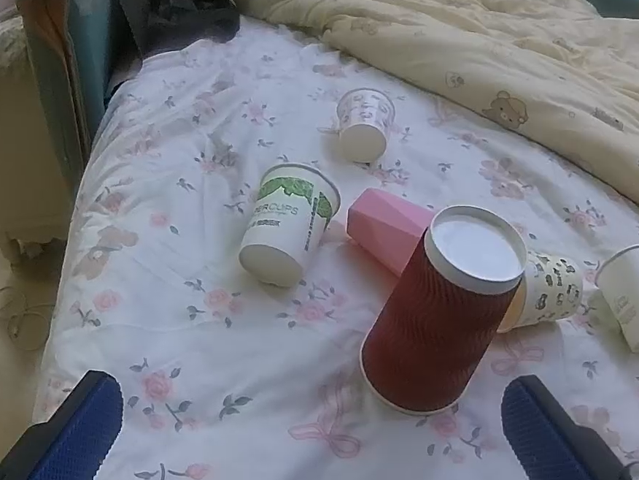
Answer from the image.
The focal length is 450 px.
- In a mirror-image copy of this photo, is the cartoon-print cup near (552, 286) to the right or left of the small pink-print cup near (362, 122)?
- Left.
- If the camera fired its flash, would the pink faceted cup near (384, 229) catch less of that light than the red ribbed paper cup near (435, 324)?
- Yes.
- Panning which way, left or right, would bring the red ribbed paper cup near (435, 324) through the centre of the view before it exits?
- Right.
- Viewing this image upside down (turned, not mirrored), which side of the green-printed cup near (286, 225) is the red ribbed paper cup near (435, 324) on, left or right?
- Left.
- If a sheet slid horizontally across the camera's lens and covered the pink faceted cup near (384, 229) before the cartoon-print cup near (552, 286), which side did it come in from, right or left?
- Left.
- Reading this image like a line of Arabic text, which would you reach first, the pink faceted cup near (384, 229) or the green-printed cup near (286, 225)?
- The pink faceted cup.
